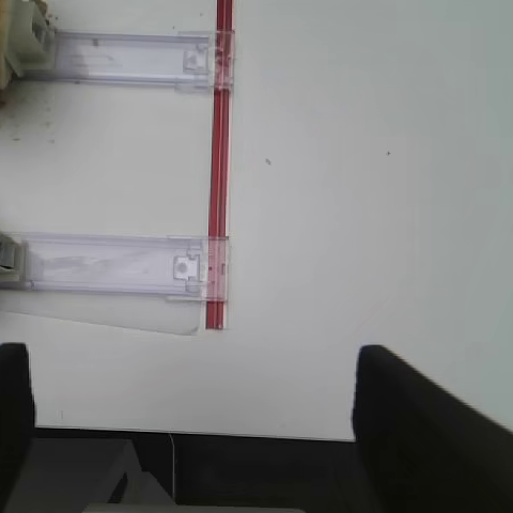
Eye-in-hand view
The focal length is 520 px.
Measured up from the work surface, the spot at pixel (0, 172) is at 0.0 centimeters.
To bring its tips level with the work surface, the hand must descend 18.1 centimeters.
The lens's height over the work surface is 30.5 centimeters.
